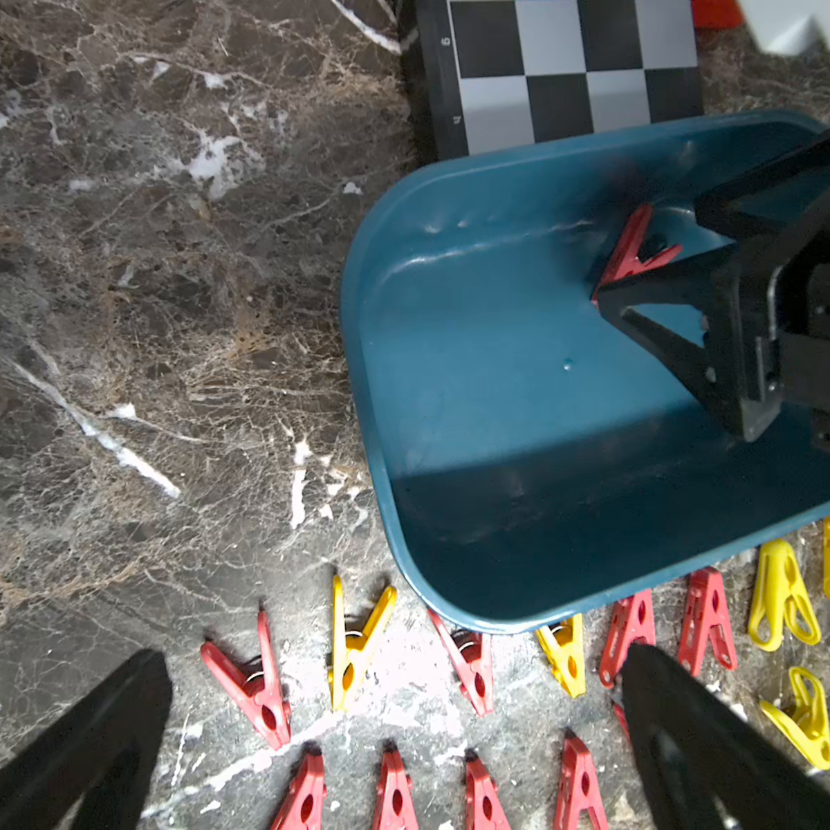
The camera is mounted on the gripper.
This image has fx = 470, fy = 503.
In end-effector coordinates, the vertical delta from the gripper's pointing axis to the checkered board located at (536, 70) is 119 millimeters up.
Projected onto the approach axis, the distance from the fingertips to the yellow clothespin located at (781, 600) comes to 125 millimeters.
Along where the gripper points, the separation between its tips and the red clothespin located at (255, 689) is 71 millimeters.
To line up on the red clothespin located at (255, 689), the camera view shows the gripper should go down.
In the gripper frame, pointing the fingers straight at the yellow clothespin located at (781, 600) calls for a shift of 223 millimeters right and 125 millimeters down.
